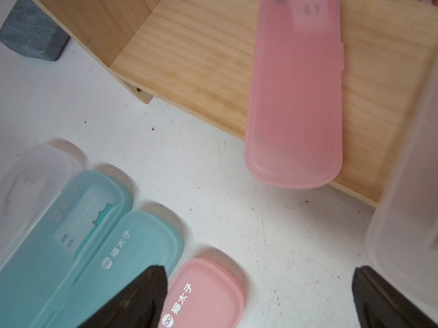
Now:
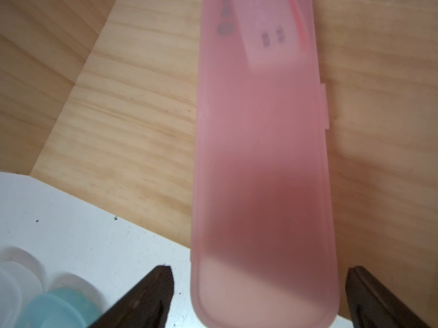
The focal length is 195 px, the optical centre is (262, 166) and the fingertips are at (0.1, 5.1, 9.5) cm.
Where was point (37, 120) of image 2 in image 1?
[124, 29]
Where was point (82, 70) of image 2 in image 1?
[158, 4]
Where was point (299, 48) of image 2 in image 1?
[328, 19]
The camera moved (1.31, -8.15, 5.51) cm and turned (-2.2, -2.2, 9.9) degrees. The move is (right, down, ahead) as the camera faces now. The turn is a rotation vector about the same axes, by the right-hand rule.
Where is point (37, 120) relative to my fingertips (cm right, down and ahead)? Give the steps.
Match in image 1: (124, 29)
Lens distortion: small, but non-square pixels can throw off triangulation
Depth ≈ 14.7 cm
Right of the camera ≈ -17.0 cm
Down from the camera ≈ -3.3 cm
Offset = (right, down, depth) − fingertips = (-17.0, -3.3, 14.7) − (0.1, 5.1, 9.5) = (-17.1, -8.4, 5.2) cm
Between the fingers? no
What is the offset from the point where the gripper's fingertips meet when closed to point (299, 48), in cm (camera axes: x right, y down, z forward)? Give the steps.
Match in image 1: (328, 19)
Lens distortion: small, but non-square pixels can throw off triangulation
Depth ≈ 12.1 cm
Right of the camera ≈ 2.3 cm
Down from the camera ≈ -6.8 cm
Offset = (right, down, depth) − fingertips = (2.3, -6.8, 12.1) − (0.1, 5.1, 9.5) = (2.2, -11.9, 2.6) cm
Between the fingers? no
